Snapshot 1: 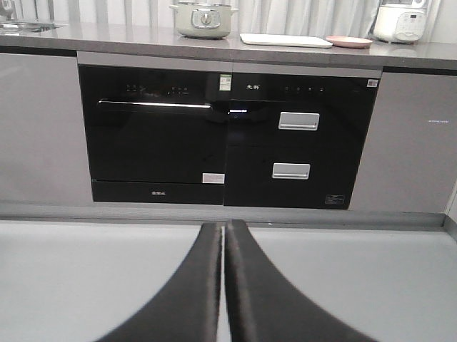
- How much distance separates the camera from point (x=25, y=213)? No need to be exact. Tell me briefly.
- That's 1.6 m.
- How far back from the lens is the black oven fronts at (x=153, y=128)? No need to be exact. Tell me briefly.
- About 1.5 m from the camera.
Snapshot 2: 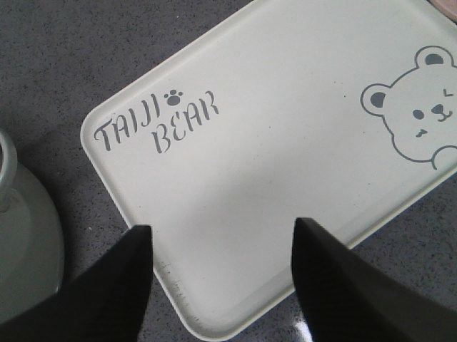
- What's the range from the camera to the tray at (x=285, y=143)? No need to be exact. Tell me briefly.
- I'd say 0.3 m.
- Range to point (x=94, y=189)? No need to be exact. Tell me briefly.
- The camera is 0.4 m from point (x=94, y=189).
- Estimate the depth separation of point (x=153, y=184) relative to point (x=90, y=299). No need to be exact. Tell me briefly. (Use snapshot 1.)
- 0.3 m, approximately.
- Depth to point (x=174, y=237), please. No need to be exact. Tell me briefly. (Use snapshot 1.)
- Depth: 1.6 m.
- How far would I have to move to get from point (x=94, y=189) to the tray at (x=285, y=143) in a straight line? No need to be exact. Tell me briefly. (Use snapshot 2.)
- Around 0.2 m, point to point.
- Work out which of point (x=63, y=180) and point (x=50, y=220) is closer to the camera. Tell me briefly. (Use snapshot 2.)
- Should be point (x=50, y=220).
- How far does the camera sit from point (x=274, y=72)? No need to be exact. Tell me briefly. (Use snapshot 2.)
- 0.4 m from the camera.
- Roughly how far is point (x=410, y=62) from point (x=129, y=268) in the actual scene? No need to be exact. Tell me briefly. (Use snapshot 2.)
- 0.4 m
